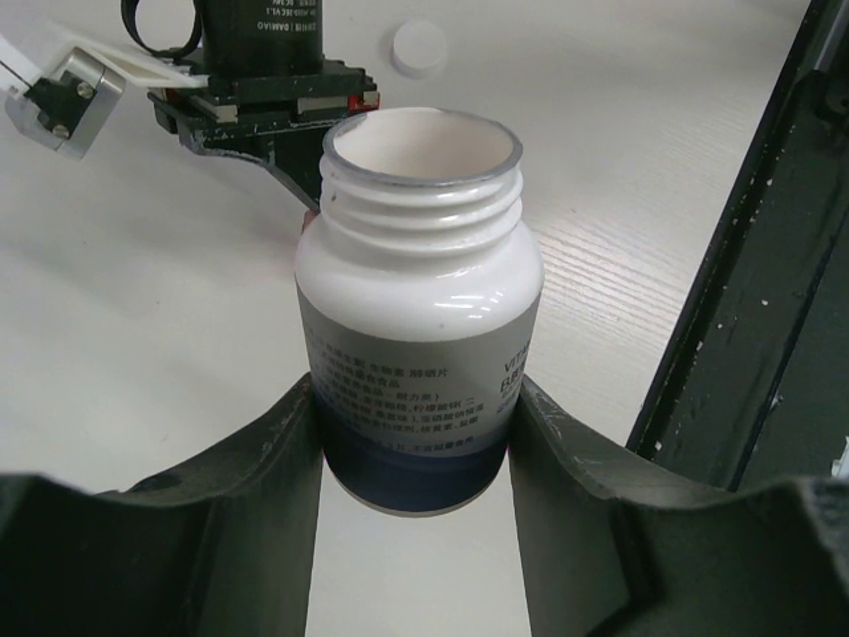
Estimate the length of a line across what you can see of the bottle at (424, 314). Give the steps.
True span ≈ 9.4 cm
Edges: (392, 109), (456, 508)
Span in pixels = √((456 − 392)² + (508 − 109)²) = 404 px
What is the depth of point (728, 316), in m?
0.37
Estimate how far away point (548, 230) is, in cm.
37.7
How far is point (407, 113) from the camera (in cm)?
10.6
